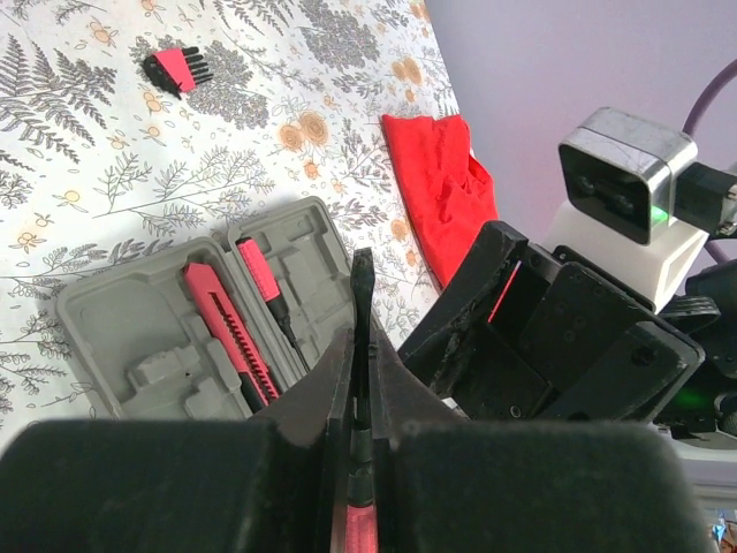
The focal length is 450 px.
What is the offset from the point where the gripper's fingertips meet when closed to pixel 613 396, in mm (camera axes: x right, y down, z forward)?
(89, 22, 7)

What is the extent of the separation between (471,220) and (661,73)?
1.143ft

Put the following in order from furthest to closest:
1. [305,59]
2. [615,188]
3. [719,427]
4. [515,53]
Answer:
[515,53], [305,59], [719,427], [615,188]

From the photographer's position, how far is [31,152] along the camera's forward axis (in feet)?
0.962

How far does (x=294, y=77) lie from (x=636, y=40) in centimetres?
51.5

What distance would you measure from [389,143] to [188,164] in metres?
0.293

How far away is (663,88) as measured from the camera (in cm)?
64.3

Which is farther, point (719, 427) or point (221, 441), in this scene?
point (719, 427)

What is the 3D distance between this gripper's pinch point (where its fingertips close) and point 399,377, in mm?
50

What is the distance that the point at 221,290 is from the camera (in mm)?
352

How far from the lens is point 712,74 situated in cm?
60.9

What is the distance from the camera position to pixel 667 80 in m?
0.639

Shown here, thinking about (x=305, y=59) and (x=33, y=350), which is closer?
(x=33, y=350)

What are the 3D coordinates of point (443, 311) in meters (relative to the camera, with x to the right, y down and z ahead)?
(0.033, 0.014, 0.207)

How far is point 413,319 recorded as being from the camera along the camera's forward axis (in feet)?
1.802

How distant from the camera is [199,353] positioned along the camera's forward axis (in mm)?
335

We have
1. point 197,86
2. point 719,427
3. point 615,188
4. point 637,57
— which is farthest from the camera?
point 637,57

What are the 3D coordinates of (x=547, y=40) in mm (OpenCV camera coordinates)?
(286, -391, 719)

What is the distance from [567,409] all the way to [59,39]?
15.98 inches

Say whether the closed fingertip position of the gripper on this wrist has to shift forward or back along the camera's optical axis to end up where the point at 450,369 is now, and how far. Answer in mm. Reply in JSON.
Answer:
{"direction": "forward", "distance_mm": 71}

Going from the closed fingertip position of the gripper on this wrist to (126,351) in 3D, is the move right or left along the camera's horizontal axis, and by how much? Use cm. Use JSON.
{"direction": "left", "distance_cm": 16.3}

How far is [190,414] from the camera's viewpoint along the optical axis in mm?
312

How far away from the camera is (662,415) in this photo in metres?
0.263

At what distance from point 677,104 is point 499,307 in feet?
2.052

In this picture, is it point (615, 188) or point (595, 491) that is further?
point (615, 188)

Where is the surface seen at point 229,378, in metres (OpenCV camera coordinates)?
(-0.108, 0.073, 0.340)

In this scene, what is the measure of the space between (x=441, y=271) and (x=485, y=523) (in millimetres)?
567
